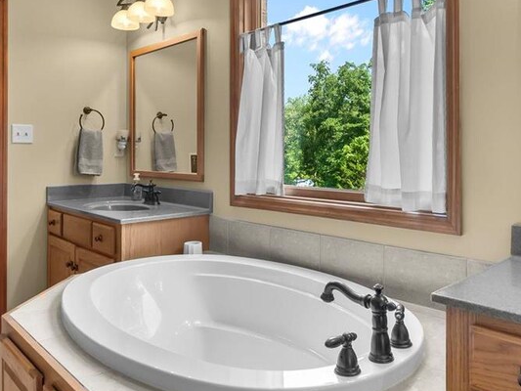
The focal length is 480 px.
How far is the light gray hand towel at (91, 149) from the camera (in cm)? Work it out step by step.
Edges: (90, 129), (88, 176)
Real size ≈ 33.0 cm
Size in the image = sqrt((90 - 88)^2 + (176 - 129)^2) = 47 px
Depth = focal length * real size / size in the image = 480 * 33.0 / 47 = 337.0 cm
